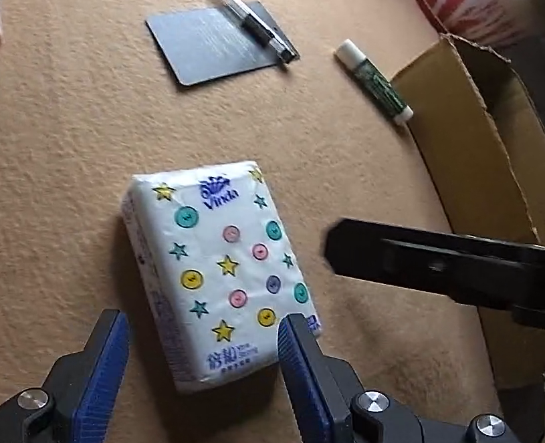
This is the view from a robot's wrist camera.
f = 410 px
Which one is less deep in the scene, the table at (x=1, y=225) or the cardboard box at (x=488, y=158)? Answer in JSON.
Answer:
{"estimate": "table"}
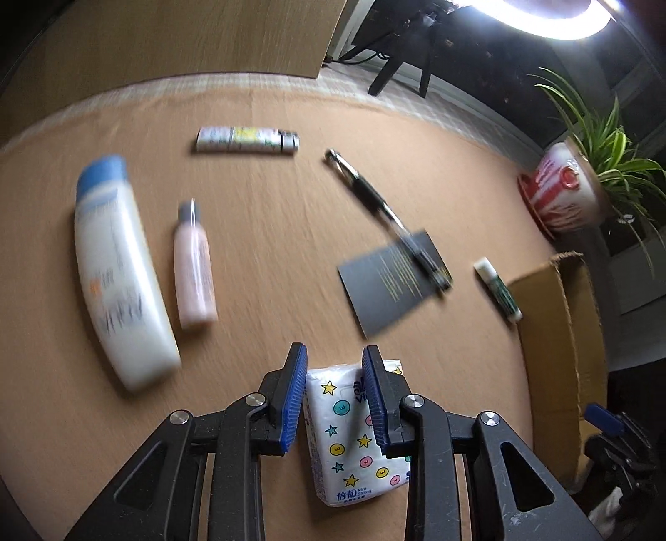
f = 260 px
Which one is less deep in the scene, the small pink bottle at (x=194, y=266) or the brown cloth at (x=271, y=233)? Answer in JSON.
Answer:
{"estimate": "small pink bottle"}
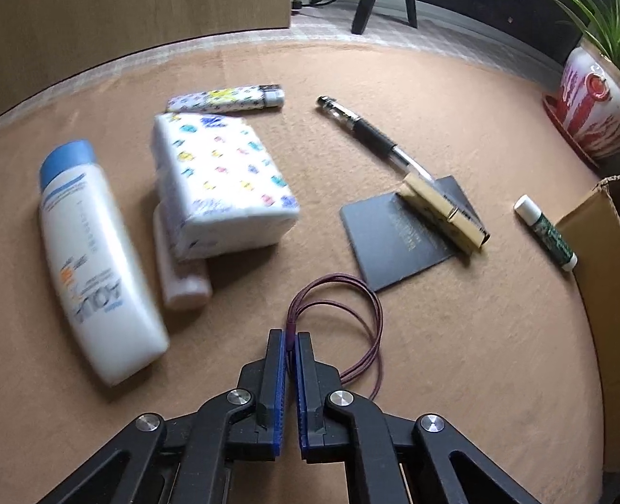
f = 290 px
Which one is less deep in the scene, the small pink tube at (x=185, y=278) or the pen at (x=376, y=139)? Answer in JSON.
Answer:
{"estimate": "small pink tube"}
